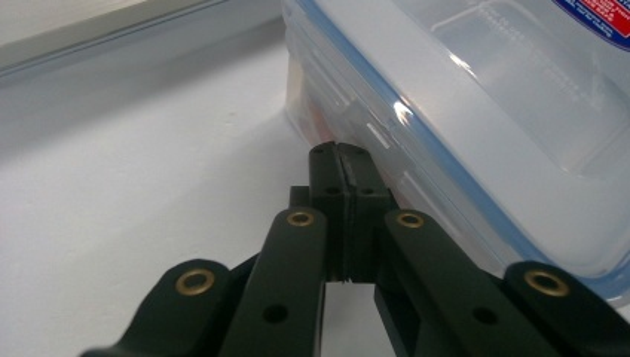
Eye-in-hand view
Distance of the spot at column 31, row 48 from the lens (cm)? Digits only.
13.4
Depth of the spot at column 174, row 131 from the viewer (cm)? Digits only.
14.1
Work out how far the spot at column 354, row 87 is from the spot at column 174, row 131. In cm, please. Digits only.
8.5
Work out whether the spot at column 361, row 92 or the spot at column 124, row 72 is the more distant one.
spot at column 124, row 72
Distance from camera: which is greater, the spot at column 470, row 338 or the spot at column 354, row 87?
spot at column 354, row 87
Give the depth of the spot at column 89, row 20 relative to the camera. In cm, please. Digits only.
14.0
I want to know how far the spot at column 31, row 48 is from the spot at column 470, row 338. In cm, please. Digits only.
18.3
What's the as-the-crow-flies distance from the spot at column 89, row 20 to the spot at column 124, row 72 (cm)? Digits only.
2.4
